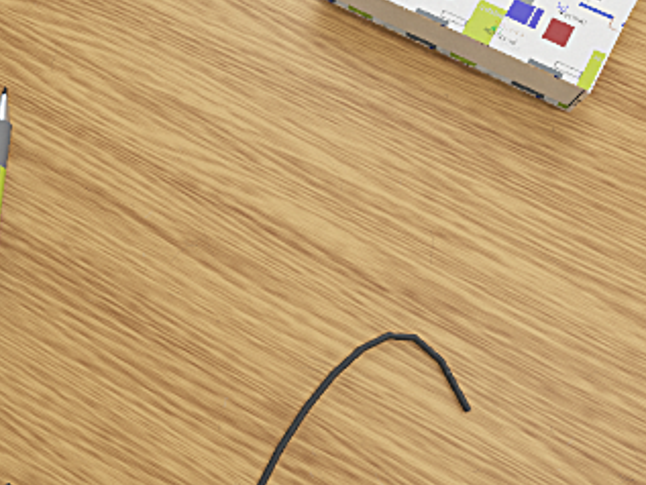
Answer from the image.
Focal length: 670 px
**Question:** Can you tell how far the surface at (353, 176) is from the camera? I need it in centimetres.
**Answer:** 30.1 centimetres.

**Question:** The surface at (559, 290) — depth? I need it in centimetres.
**Answer:** 29.7 centimetres.

**Question:** How far from the surface at (196, 253) is the surface at (353, 176)? I need it in centimetres.
**Answer:** 7.6 centimetres.

**Question:** Work out how far the surface at (235, 357) is from the camera's viewpoint. I need it in centimetres.
**Answer:** 27.1 centimetres.

**Question:** how far away is the surface at (29, 475) from the camera in this shot
I need it in centimetres.
**Answer:** 24.7 centimetres.

**Question:** what is distance of the surface at (196, 253) to the camera
I need it in centimetres.
**Answer:** 28.2 centimetres.

**Question:** Quick one: the surface at (111, 47) nearer the lens than the surface at (176, 435)? True or false?
**Answer:** False.

